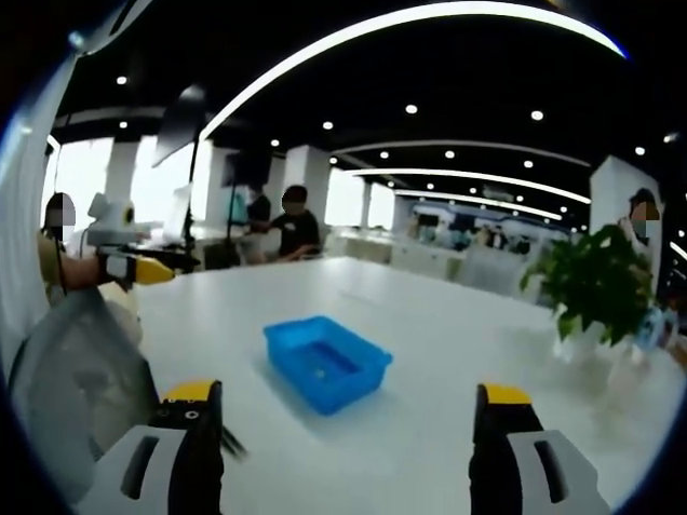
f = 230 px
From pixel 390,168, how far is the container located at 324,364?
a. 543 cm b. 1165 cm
a. 543 cm
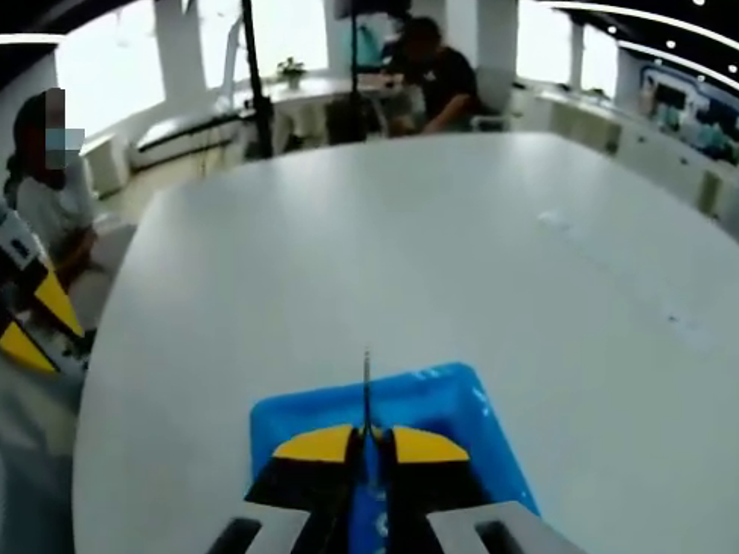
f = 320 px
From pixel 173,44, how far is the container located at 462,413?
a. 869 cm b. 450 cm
b. 450 cm
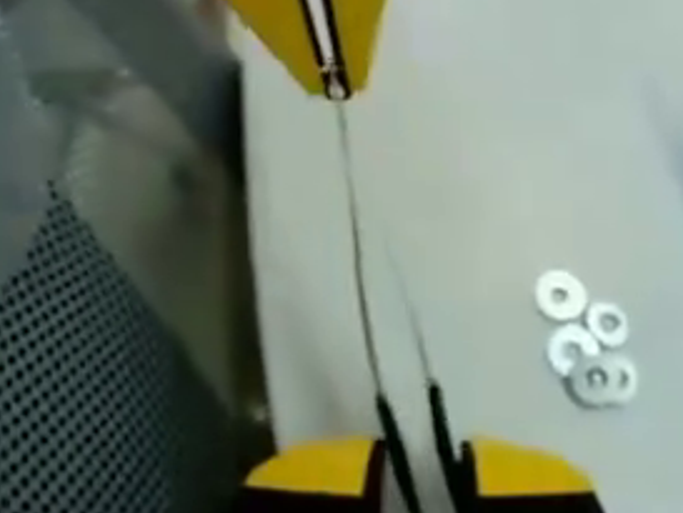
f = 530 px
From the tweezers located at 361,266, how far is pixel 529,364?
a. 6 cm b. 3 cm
a. 6 cm
